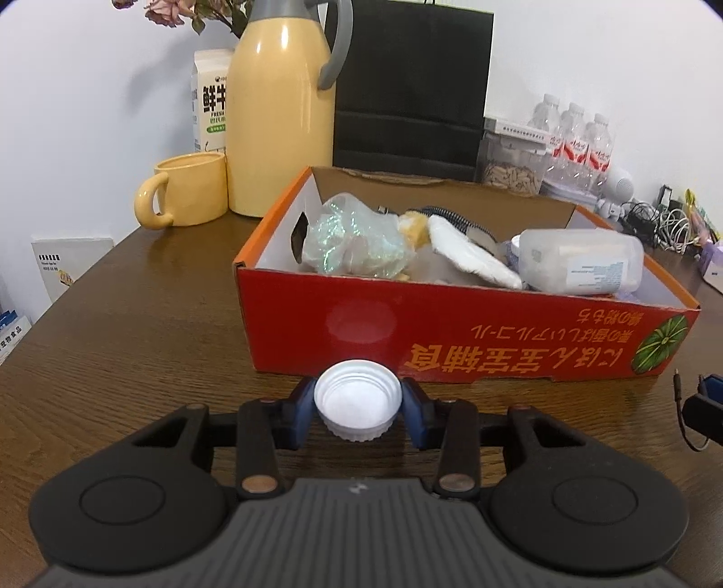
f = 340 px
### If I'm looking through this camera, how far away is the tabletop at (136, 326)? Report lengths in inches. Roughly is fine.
8 inches

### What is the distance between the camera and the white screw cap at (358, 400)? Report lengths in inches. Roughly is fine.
6 inches

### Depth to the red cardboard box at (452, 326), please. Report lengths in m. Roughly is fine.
0.16 meters

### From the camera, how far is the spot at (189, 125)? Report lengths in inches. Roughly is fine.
22 inches

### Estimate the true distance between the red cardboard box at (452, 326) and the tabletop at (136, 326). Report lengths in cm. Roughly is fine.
22 centimeters

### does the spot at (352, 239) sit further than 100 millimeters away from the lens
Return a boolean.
true

